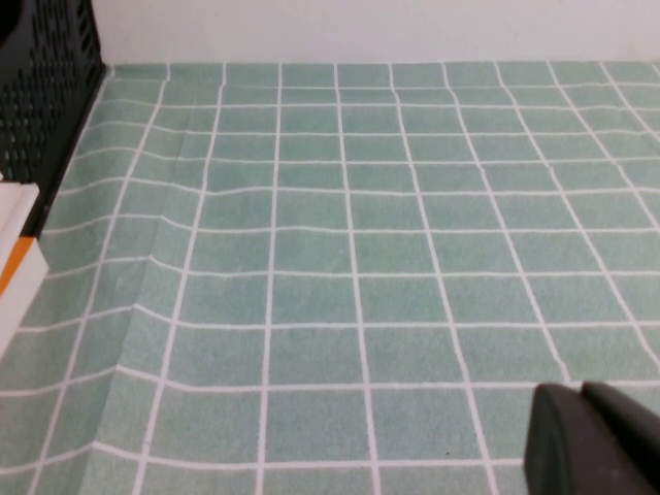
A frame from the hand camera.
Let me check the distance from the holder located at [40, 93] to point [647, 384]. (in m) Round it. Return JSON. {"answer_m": 0.37}
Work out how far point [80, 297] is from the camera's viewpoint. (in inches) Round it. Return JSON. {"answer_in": 13}
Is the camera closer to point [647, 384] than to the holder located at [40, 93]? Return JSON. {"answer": true}
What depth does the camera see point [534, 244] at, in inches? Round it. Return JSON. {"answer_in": 15}
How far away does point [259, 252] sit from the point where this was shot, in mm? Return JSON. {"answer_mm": 359}
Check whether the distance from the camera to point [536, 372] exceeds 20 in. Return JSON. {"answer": false}
